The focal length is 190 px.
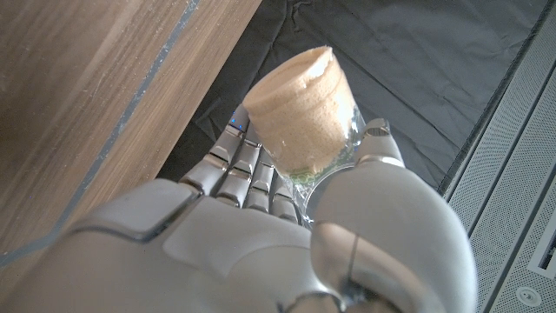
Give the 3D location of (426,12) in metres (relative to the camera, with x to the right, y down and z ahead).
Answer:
(0.472, -0.451, 0.626)

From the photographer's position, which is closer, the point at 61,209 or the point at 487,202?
the point at 61,209

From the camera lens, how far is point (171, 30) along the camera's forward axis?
0.829ft

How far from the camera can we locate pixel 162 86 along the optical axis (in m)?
0.301

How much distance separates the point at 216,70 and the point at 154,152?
0.241 metres

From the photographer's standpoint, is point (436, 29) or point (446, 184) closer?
point (436, 29)

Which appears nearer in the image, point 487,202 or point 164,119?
point 164,119

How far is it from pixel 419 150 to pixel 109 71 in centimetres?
81.7

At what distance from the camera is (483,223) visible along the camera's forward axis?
1104mm

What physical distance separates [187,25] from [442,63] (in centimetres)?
79.1

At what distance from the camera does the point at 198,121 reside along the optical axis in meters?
0.537

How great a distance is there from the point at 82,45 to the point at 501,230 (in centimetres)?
166.7

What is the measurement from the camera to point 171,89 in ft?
1.101

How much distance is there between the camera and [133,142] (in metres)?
0.312

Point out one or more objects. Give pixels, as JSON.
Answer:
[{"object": "sugar", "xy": [301, 109]}]

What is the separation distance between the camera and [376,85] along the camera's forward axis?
62.3 centimetres

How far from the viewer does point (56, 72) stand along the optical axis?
15.4cm

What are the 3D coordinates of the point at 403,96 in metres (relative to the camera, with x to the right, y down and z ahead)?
(0.407, -0.204, 0.644)
